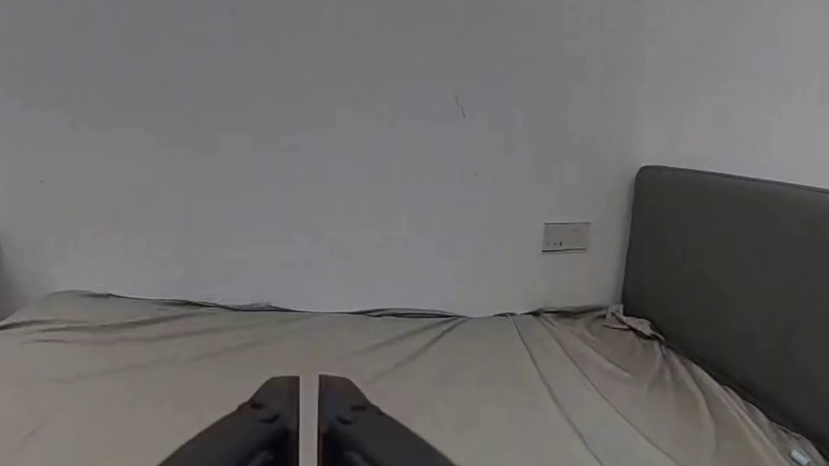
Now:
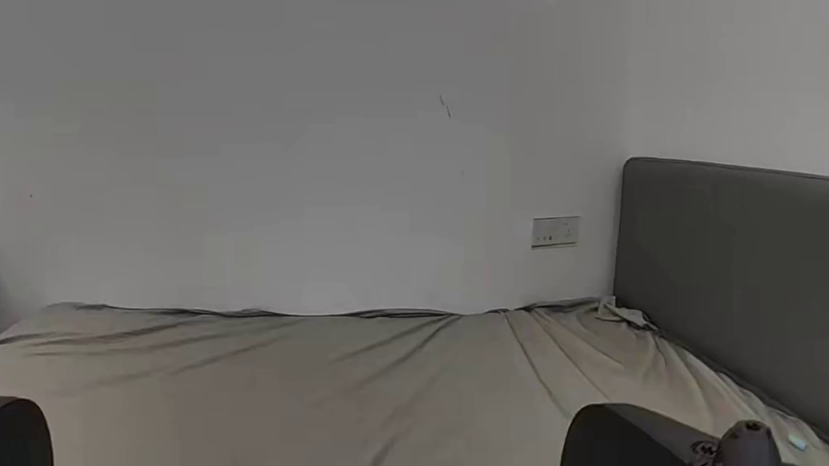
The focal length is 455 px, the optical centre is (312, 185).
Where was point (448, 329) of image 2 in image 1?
[455, 331]
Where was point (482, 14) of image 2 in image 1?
[501, 15]
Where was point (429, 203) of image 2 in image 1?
[441, 204]
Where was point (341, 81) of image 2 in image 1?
[357, 77]
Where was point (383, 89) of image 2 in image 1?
[399, 87]
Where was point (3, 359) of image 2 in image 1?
[7, 344]
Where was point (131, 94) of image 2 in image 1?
[145, 84]
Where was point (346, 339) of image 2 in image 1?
[352, 337]
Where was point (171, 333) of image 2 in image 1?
[177, 324]
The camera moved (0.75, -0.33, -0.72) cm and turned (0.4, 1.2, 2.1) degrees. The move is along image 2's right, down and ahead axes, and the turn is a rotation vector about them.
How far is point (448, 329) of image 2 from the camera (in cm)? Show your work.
In image 1: (455, 331)
Lens distortion: too large to triangulate
Depth ≈ 126.5 cm
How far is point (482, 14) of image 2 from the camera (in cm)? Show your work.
In image 1: (501, 15)
Lens distortion: too large to triangulate
Depth ≈ 128.6 cm
